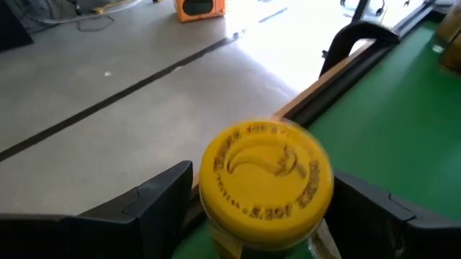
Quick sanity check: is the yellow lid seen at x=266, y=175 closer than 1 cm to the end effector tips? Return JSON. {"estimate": false}
